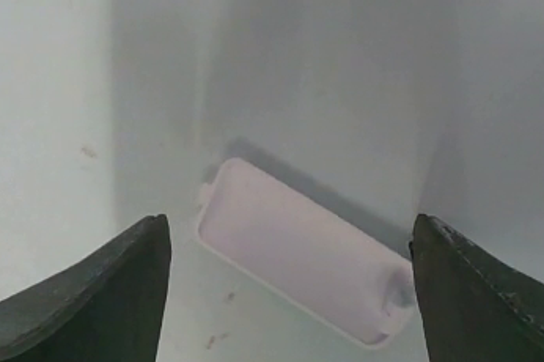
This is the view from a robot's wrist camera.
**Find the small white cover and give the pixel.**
(x=301, y=271)

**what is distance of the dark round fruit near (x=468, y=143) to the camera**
No dark round fruit in view, so I can't say.

